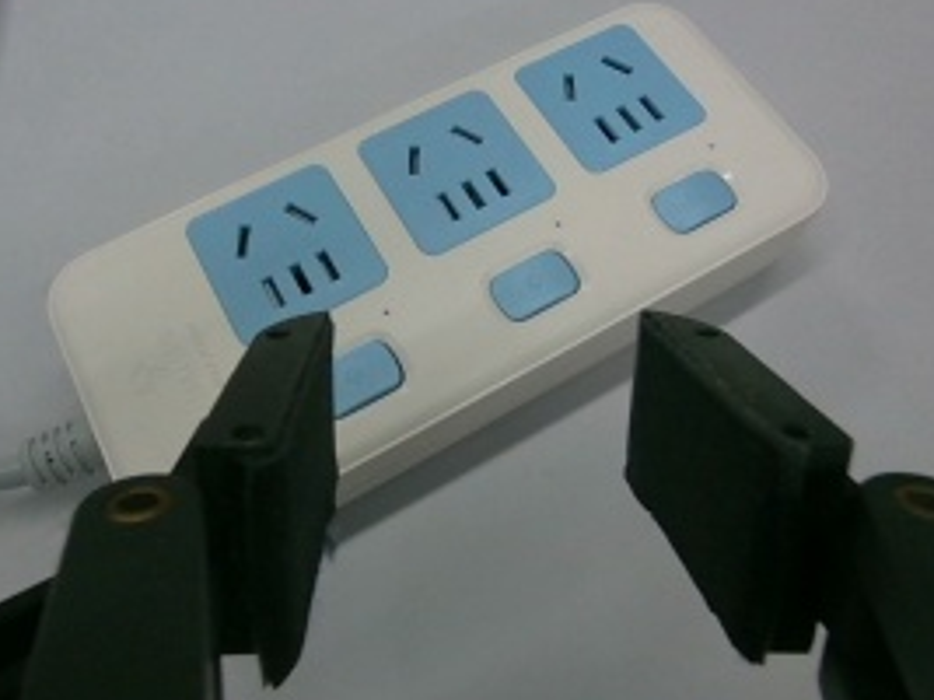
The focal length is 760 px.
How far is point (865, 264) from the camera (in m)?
0.196
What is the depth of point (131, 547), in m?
0.064
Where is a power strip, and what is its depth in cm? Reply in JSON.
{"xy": [453, 232], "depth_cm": 16.4}
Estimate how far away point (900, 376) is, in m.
0.184
